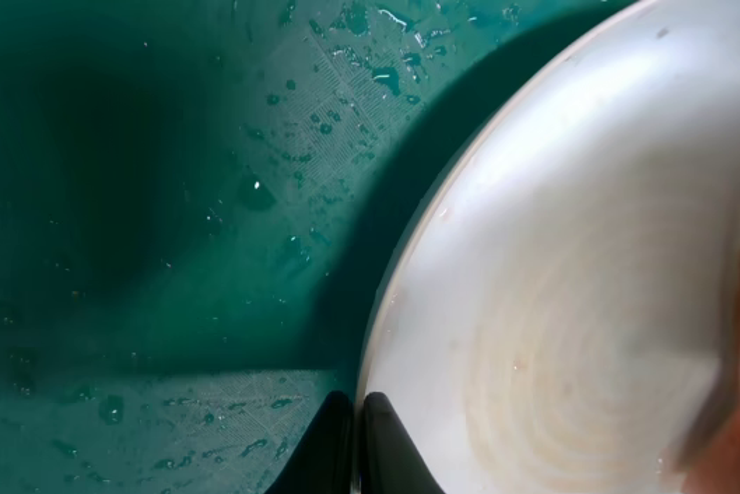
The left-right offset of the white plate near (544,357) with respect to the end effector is 52 mm to the right.
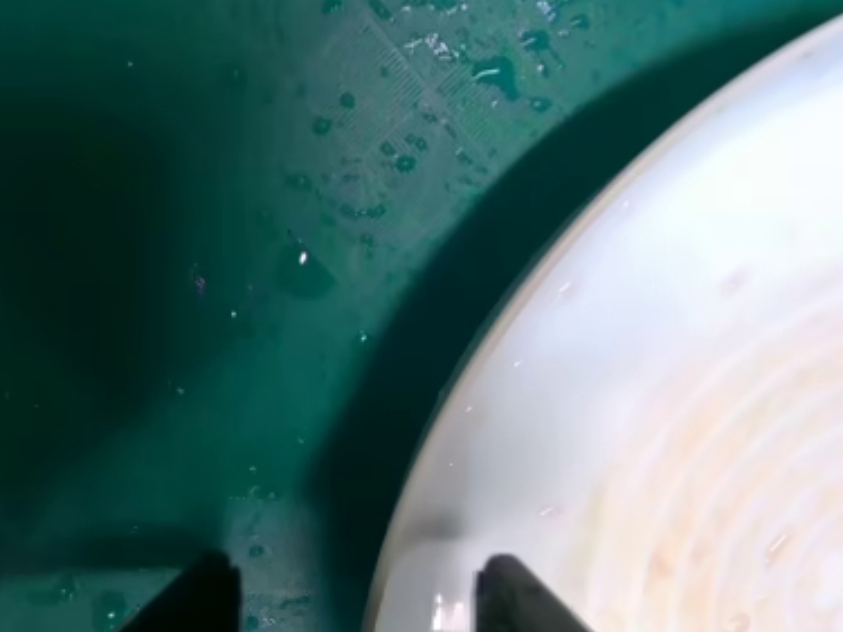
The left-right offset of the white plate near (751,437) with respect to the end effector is 62 mm to the right.
